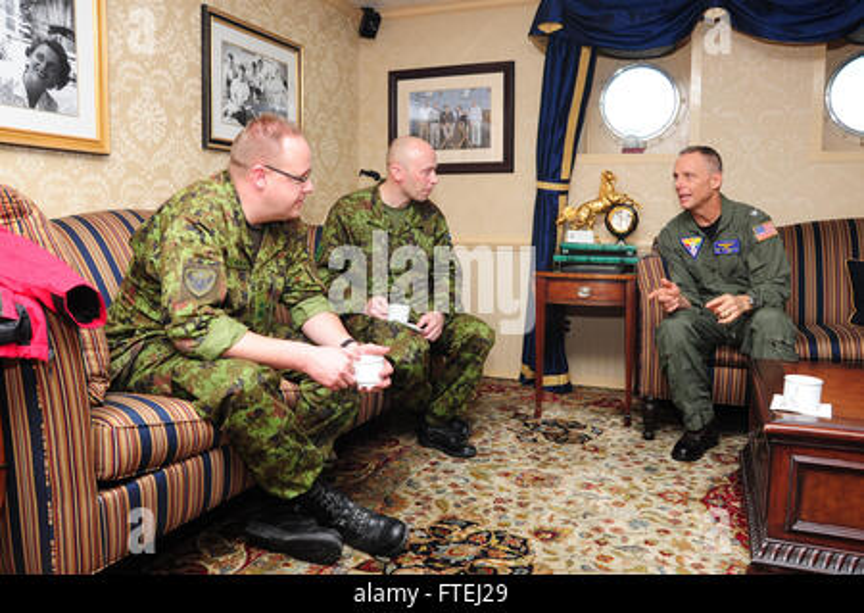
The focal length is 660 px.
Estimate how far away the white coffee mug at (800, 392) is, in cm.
182.6
